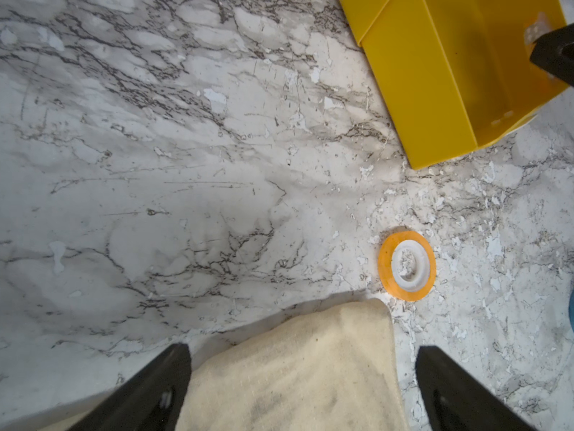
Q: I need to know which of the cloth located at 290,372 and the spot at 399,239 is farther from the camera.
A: The spot at 399,239.
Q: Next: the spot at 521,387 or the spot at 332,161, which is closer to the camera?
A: The spot at 332,161.
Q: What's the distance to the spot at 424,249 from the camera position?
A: 0.20 m.
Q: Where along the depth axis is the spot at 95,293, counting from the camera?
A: 0.14 m.
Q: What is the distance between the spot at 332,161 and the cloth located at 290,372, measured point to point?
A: 0.15 m.
